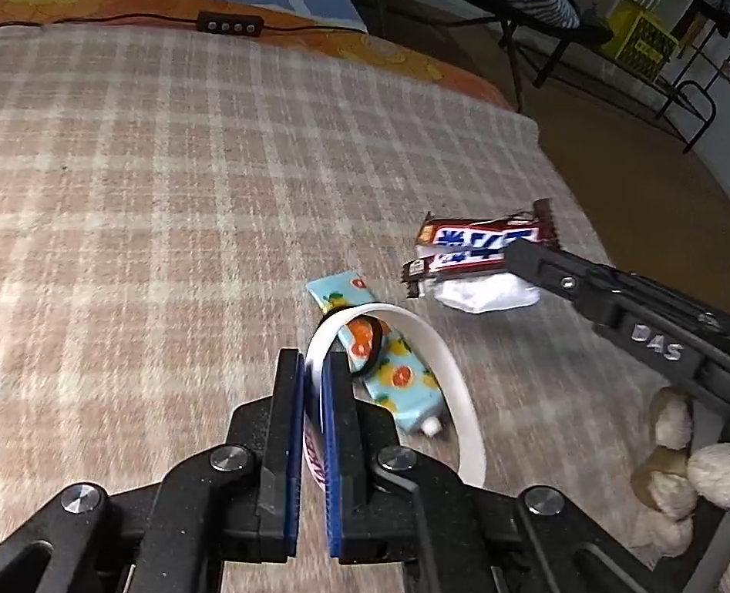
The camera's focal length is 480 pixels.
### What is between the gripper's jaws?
A white loop or ring, like a roll of tape, is between the jaws.

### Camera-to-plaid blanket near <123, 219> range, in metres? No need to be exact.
0.24 meters

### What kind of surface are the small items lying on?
They are lying on a plaid cloth in pinkish-brown and cream.

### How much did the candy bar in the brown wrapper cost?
Can't tell from the photo.

